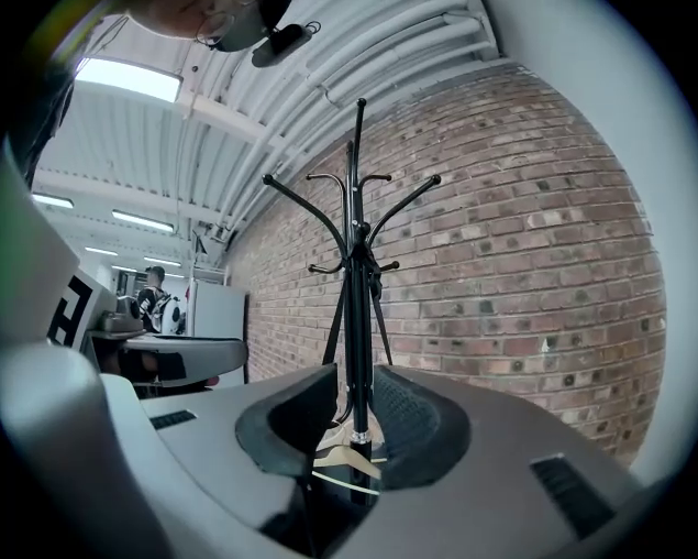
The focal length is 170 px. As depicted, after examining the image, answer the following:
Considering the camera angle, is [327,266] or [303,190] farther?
[303,190]

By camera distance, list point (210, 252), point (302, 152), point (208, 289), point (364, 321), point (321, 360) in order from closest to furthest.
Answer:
point (364, 321) → point (321, 360) → point (302, 152) → point (208, 289) → point (210, 252)

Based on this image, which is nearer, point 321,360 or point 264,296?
point 321,360

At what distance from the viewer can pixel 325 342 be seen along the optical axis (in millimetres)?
786

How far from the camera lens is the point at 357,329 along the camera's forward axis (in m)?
0.308

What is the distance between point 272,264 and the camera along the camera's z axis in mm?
1342

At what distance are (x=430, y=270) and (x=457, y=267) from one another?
0.293 ft

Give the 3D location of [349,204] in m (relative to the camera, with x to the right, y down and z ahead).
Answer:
(0.000, -0.177, 0.370)

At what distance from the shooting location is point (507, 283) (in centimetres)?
36.0

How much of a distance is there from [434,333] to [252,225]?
7.960 ft

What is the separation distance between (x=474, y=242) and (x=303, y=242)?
0.928 meters

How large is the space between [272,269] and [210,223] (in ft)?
8.243

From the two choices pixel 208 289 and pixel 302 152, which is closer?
pixel 302 152

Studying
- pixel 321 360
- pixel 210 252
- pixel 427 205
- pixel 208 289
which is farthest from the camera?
pixel 210 252

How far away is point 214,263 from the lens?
3566 millimetres

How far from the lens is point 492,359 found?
350 mm

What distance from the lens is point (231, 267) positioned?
257.2 centimetres

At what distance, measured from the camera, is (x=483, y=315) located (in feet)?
1.288

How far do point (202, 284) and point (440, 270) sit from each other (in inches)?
72.80

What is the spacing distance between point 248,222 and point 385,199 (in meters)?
2.272

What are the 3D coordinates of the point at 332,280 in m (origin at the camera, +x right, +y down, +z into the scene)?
(-0.082, 0.003, 0.818)

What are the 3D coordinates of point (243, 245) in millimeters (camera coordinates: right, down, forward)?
(-1544, -494, 2181)

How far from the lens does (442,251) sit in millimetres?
500
